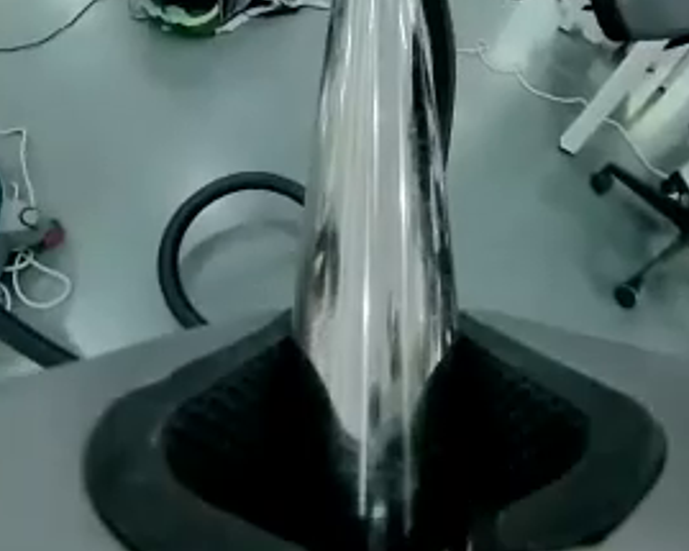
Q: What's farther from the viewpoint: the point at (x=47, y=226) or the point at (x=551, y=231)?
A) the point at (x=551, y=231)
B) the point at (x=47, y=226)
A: A) the point at (x=551, y=231)
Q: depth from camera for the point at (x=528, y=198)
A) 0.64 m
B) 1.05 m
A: B) 1.05 m
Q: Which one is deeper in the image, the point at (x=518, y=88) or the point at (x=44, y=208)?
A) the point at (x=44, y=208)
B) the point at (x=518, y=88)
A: B) the point at (x=518, y=88)
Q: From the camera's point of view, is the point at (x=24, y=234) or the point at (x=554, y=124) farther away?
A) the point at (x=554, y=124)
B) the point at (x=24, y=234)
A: A) the point at (x=554, y=124)
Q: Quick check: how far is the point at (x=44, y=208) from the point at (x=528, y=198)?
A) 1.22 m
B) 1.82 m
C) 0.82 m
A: A) 1.22 m
